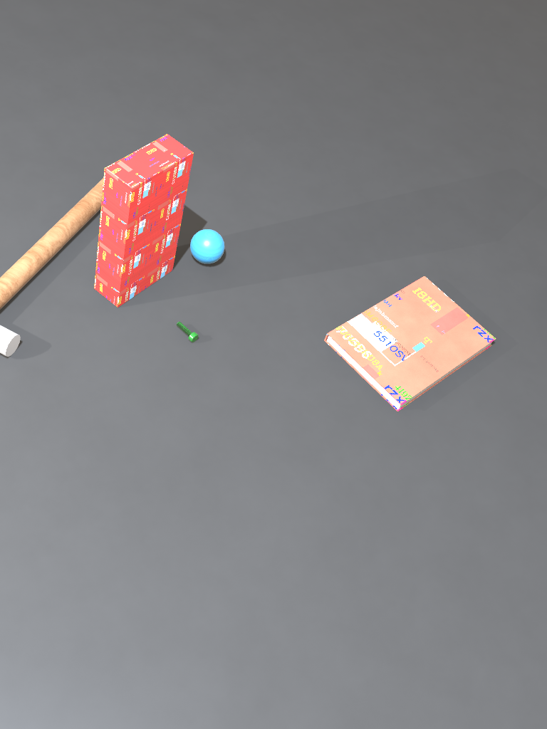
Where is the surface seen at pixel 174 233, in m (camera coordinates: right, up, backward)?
(-0.116, 0.153, -1.056)

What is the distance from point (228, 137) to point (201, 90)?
0.11 metres

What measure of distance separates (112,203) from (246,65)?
1.875 ft

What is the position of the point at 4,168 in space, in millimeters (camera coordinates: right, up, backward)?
(-346, 253, -1164)

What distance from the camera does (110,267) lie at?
3.357 ft

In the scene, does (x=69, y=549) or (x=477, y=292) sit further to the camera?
(x=477, y=292)

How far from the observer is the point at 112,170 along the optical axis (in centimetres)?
92.9

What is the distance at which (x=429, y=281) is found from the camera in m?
1.18

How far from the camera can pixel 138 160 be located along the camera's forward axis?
94.7cm

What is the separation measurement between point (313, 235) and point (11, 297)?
0.41m

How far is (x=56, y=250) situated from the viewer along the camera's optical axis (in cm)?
107.6

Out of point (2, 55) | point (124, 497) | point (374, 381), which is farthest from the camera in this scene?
point (2, 55)

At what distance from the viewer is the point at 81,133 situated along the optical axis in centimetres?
123.9

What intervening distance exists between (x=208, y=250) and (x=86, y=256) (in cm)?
14.8

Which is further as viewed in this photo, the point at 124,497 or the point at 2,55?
the point at 2,55

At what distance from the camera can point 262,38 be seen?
1.48 metres

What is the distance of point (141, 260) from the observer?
103.4 cm
